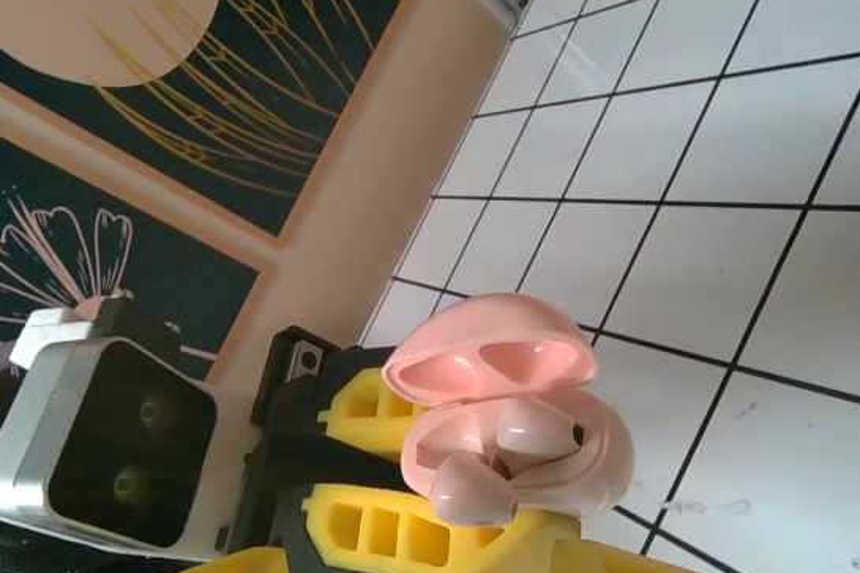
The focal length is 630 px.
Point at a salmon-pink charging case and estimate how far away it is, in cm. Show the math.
Location: (510, 438)
Edges: (485, 295), (526, 507)
Span in the image = sqrt((526 - 485)^2 + (507 - 295)^2) = 216 px
True span: about 4.3 cm
Depth = focal length * true span / span in the image = 630 * 4.3 / 216 = 12.5 cm
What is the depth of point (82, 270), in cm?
61.3
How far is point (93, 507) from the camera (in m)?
0.135
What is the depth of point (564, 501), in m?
0.123
